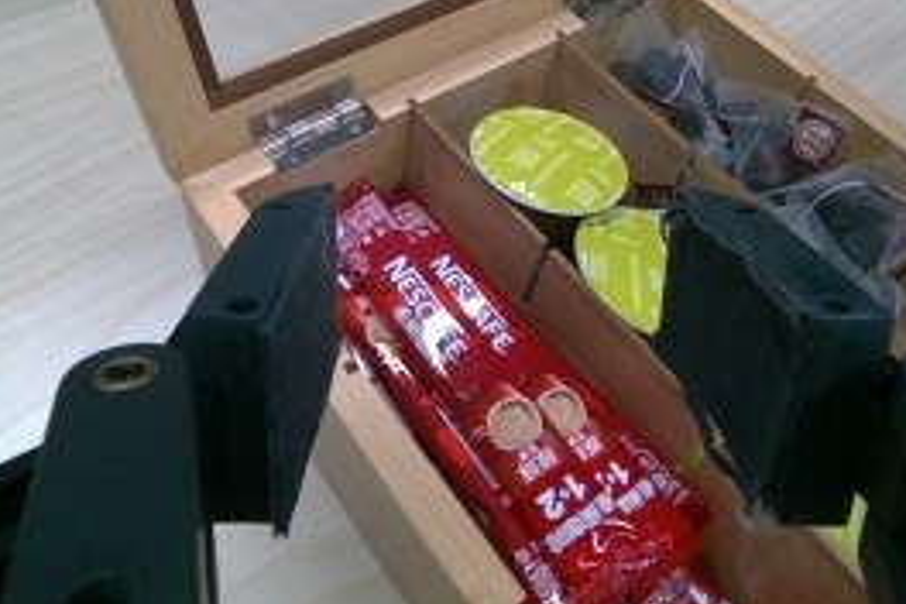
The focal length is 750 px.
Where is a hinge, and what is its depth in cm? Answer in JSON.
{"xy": [317, 121], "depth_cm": 24.4}
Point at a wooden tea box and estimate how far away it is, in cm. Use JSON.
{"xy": [314, 18], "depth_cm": 24.0}
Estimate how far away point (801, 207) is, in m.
0.262
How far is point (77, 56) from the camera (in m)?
0.353
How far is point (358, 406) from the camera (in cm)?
18.7
